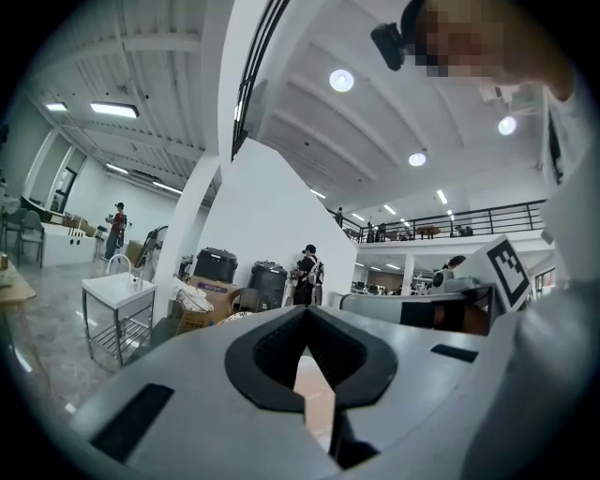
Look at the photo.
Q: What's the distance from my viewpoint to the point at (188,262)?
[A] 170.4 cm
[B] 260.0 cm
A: B
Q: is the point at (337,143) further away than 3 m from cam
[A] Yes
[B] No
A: A
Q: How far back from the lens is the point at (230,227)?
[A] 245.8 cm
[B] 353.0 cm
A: A
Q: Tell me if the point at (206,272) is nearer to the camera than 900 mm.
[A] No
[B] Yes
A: A
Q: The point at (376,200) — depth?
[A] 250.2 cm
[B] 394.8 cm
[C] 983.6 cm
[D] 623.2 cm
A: D
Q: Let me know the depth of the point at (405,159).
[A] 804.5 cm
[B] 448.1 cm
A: B
